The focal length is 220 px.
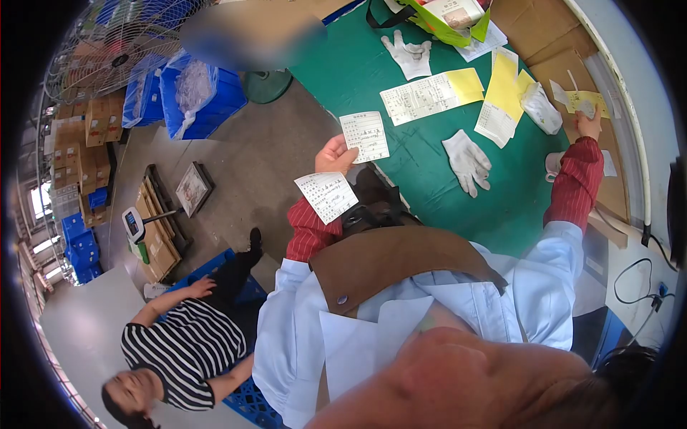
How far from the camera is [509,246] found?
55.6 centimetres

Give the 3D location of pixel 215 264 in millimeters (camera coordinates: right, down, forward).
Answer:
(-1023, 377, 1426)

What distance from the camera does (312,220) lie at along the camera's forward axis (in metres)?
0.34

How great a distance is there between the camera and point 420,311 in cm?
18.3

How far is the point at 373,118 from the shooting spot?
0.34 metres

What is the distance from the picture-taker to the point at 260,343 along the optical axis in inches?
7.83

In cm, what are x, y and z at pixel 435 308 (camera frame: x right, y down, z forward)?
(9.0, 9.6, 20.1)

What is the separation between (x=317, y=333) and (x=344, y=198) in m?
0.22

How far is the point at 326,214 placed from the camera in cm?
35.1

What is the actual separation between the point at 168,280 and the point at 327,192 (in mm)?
2825

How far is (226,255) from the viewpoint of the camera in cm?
156.1

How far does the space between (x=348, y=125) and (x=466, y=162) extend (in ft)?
1.09

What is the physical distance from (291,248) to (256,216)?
1.34 meters

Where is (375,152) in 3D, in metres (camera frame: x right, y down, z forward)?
(0.048, -0.113, 0.380)

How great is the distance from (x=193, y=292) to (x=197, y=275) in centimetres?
58.0

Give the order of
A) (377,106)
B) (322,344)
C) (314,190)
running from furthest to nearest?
(377,106) → (314,190) → (322,344)

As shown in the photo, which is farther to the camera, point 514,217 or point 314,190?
point 514,217

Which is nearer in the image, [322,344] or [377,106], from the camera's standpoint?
[322,344]

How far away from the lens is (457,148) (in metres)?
0.48

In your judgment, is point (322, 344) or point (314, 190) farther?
point (314, 190)

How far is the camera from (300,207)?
34.9 centimetres

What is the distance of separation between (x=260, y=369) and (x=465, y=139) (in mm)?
595

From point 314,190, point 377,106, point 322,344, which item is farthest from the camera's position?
point 377,106
